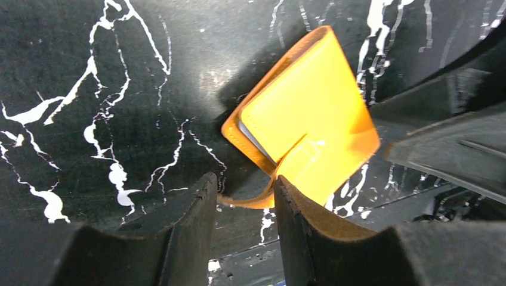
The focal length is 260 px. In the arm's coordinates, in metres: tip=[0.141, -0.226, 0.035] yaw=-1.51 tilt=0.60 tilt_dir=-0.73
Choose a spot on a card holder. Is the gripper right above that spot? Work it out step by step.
Card holder: at (299, 126)
Spot straight below the gripper: (231, 161)
Gap right in the picture ≈ 0.035 m
Gap up in the picture ≈ 0.026 m
Picture right, in the arm's axes = (cos(yaw), sin(yaw)) = (cos(-1.51), sin(-1.51)) = (0.061, -0.998)
Picture up, in the arm's axes = (-sin(yaw), cos(yaw)) = (0.998, 0.061)
Move = gap right * picture right + gap up * picture up = 0.035 * (0.061, -0.998) + 0.026 * (0.998, 0.061) = (0.028, -0.033) m
Target = tip + move = (0.141, -0.226) + (0.028, -0.033) = (0.169, -0.259) m
Distance to move = sqrt(0.028^2 + (-0.033)^2) = 0.043 m
Lined up (within 0.02 m)? 0.043 >= 0.02, so no
